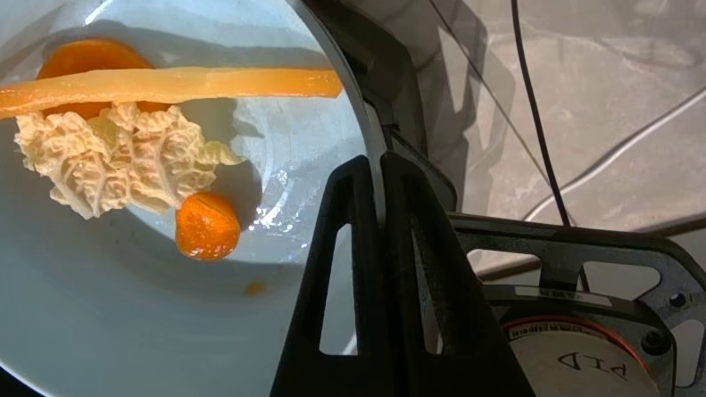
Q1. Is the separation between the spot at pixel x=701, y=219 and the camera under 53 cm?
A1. No.

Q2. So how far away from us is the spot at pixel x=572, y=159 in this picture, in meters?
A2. 0.826 m.

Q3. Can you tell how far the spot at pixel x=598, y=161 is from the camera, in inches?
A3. 32.4 in.

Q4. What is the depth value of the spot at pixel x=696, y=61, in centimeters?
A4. 69.4 cm.

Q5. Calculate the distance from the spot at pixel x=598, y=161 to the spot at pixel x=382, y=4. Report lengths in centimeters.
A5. 38.0 cm.

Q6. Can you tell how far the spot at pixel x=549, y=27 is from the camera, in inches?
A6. 27.2 in.

